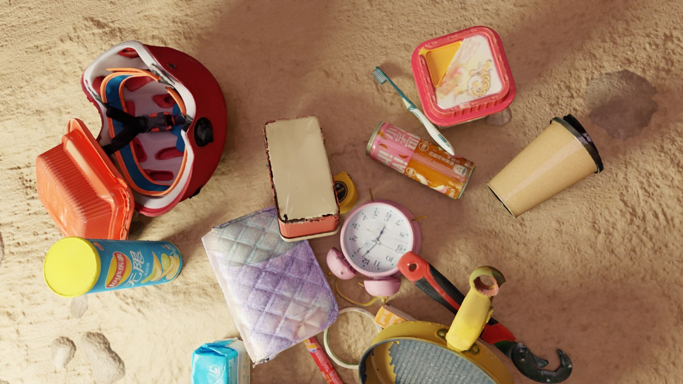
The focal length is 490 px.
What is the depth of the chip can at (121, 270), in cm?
66.9
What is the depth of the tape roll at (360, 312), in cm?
70.3
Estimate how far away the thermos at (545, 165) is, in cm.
65.4
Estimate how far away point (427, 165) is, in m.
0.665
